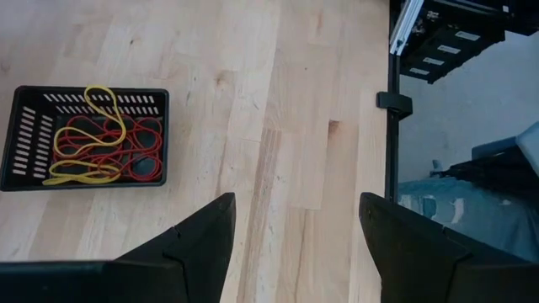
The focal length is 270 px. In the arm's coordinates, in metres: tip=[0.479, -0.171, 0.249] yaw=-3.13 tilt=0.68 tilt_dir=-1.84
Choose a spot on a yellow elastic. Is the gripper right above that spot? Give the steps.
Yellow elastic: at (61, 178)
Where the gripper would land: (238, 226)
Offset right in the picture ≈ -0.204 m
Offset up in the picture ≈ 0.051 m
Picture right, in the arm's axes = (cos(yaw), sin(yaw)) = (cos(-3.13), sin(-3.13)) = (-1.000, -0.012)
Picture up, in the arm's axes = (-sin(yaw), cos(yaw)) = (0.012, -1.000)
Move = offset right · picture right + offset up · picture up = -0.204 · (-1.000, -0.012) + 0.051 · (0.012, -1.000) = (0.205, -0.049) m
Target = tip + move = (0.479, -0.171) + (0.205, -0.049) = (0.684, -0.220) m
Distance to move = √(0.205² + (-0.049)²) = 0.211 m
Lined up (within 0.02 m)? 0.211 ≥ 0.02, so no
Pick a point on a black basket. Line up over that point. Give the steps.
Black basket: at (45, 105)
Where the gripper would land: (238, 226)
Offset right in the picture ≈ -0.228 m
Offset up in the picture ≈ 0.131 m
Picture right, in the arm's axes = (cos(yaw), sin(yaw)) = (cos(-3.13), sin(-3.13)) = (-1.000, -0.012)
Picture up, in the arm's axes = (-sin(yaw), cos(yaw)) = (0.012, -1.000)
Move = offset right · picture right + offset up · picture up = -0.228 · (-1.000, -0.012) + 0.131 · (0.012, -1.000) = (0.230, -0.128) m
Target = tip + move = (0.479, -0.171) + (0.230, -0.128) = (0.709, -0.299) m
Distance to move = √(0.230² + (-0.128)²) = 0.263 m
Lined up to begin with (within 0.02 m)? 0.263 ≥ 0.02, so no
